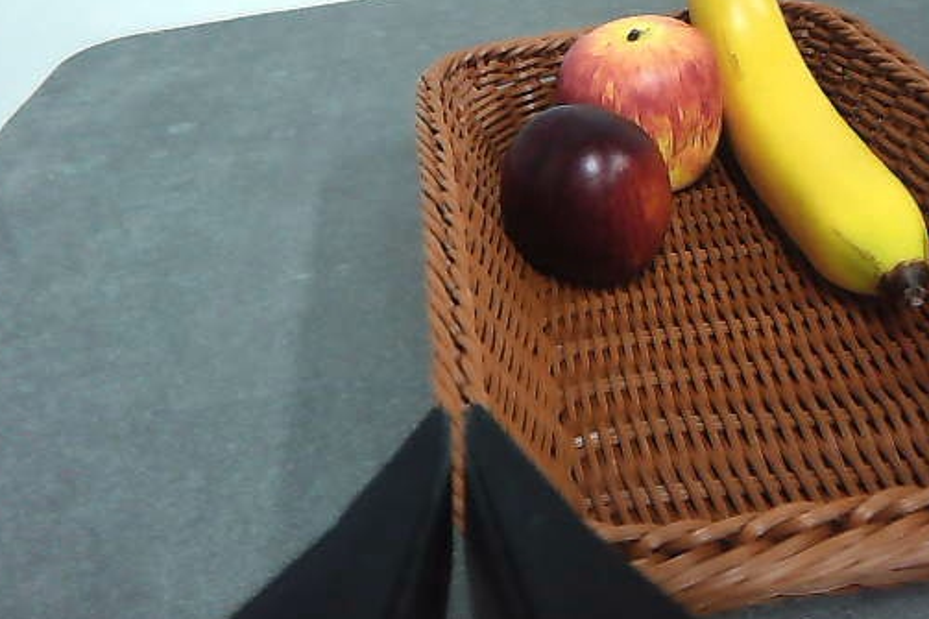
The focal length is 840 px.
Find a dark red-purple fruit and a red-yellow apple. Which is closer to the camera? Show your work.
Dark red-purple fruit: pixel (586, 187), depth ≈ 29.6 cm
Red-yellow apple: pixel (643, 67), depth ≈ 32.9 cm
Comparison: 29.6 < 32.9
Closer to the camera: dark red-purple fruit
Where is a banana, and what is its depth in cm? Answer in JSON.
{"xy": [837, 200], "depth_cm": 28.8}
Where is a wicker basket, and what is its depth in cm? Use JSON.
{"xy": [760, 427], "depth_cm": 26.0}
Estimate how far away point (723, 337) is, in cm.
29.3
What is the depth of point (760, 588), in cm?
17.8
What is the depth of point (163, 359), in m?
0.339
